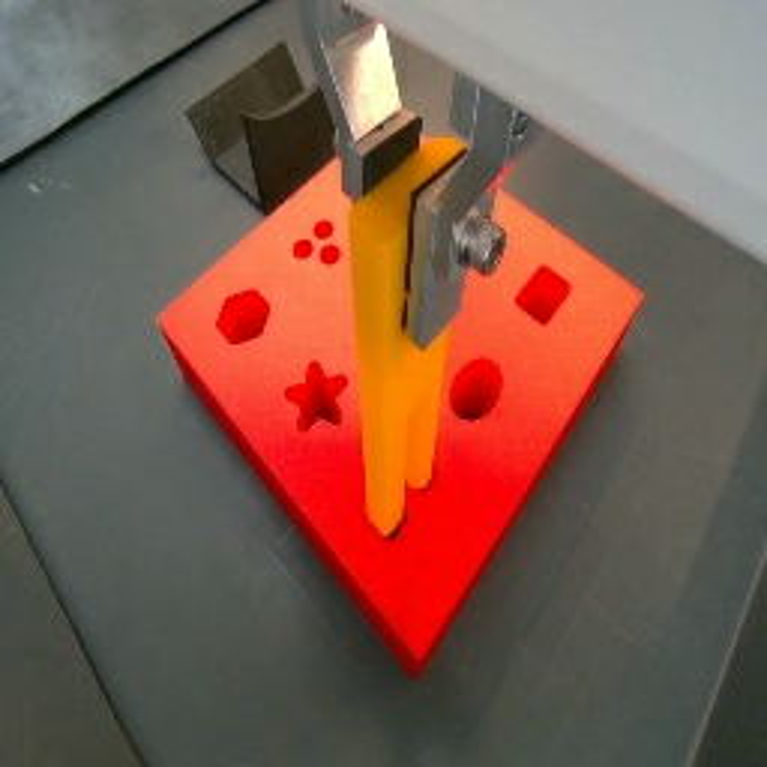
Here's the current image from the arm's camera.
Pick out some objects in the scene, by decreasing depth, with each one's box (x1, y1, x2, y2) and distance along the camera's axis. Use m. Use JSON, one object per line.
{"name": "dark metal bracket", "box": [186, 42, 336, 213], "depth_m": 0.377}
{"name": "red shape sorter board", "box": [159, 162, 641, 674], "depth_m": 0.300}

